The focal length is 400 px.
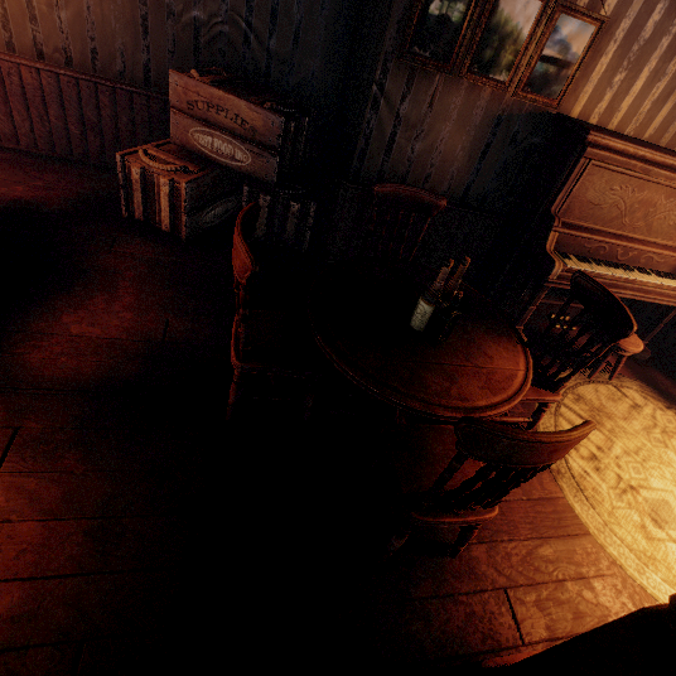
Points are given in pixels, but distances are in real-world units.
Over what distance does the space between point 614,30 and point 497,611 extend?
14.0 ft

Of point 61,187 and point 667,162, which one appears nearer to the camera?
point 667,162

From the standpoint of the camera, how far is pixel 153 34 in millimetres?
3881

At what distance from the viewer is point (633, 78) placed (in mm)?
3361

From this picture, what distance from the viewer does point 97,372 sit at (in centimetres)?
258

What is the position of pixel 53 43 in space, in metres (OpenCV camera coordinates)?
(-2.57, -2.68, 3.86)

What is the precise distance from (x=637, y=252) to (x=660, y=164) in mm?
806

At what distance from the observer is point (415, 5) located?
2.85 meters

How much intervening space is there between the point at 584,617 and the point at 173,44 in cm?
551

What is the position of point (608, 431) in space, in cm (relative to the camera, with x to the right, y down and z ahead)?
(230, 80, 327)

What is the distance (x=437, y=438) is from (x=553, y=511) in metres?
1.17

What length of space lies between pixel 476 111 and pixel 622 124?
1.48 metres

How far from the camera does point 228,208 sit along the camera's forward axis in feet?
13.9

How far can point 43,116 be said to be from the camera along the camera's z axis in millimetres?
4207

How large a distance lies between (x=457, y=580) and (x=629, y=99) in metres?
4.20

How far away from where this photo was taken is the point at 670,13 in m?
3.06

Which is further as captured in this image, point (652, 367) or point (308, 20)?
point (652, 367)

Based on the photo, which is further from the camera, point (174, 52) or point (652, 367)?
point (652, 367)

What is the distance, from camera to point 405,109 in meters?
3.35

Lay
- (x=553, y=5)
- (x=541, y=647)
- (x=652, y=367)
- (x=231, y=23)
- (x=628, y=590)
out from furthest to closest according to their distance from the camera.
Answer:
(x=652, y=367) > (x=231, y=23) > (x=553, y=5) > (x=628, y=590) > (x=541, y=647)

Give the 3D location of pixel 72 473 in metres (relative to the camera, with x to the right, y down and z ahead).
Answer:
(-1.33, 0.68, 2.12)

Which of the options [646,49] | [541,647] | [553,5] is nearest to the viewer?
[541,647]

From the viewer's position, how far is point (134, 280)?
3309 mm
